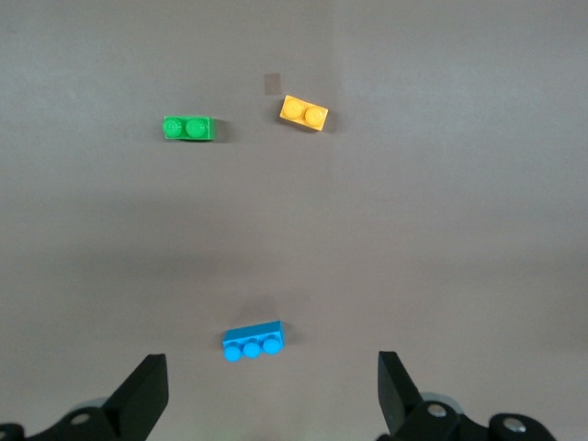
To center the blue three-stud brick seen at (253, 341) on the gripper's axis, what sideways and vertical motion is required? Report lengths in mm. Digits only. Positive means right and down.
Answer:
(-60, 158)
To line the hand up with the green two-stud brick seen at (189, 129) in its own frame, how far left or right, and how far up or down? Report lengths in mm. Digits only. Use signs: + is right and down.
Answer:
(-136, -163)
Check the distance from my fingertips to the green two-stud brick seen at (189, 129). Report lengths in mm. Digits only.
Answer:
395
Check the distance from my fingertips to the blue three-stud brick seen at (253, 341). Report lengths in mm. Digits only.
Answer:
424
